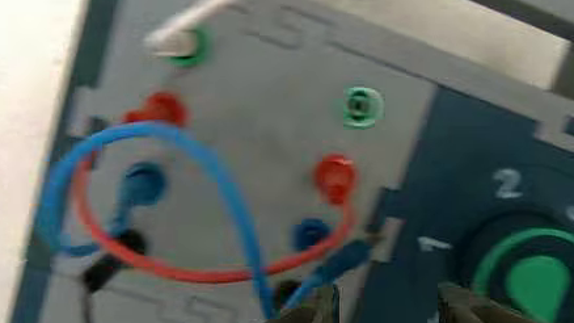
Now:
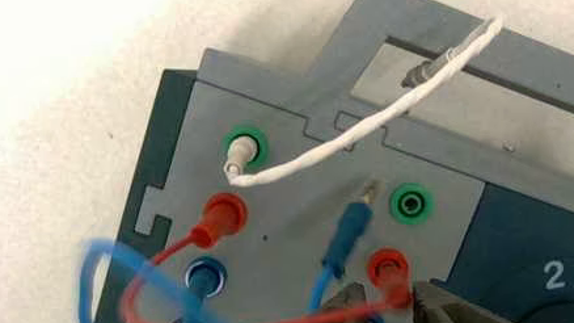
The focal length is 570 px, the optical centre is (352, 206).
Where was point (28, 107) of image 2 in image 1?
out of view
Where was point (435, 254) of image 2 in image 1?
[385, 160]
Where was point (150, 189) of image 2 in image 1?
[83, 89]
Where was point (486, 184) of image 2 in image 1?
[437, 86]
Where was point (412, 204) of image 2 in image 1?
[360, 106]
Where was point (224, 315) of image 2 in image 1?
[164, 226]
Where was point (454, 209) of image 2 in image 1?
[403, 112]
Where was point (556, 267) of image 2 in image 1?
[511, 175]
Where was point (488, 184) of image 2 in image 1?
[438, 86]
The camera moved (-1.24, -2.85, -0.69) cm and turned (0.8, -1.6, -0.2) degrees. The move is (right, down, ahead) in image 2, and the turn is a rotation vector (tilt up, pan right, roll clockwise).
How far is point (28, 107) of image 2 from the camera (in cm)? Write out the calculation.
In image 1: out of view, so can't triangulate
Depth ≈ 26.1 cm
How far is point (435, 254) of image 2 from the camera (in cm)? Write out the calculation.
In image 1: (385, 160)
Lens distortion: small
Without the rotation = (385, 160) rotated by (-0.8, 1.6, 0.2) degrees = (401, 168)
Disparity in y = 168 − 254 = -86 px
Pixels from centre = 168 − 206 = -38 px
Depth = (focal length × move down − pixels from centre × move ahead) ÷ disparity = (570 × (-2.85) − (-38) × (-0.69)) ÷ (-86) = (-1624.5 − 26.22) ÷ (-86) = -1650.72 ÷ (-86) = 19.2 cm
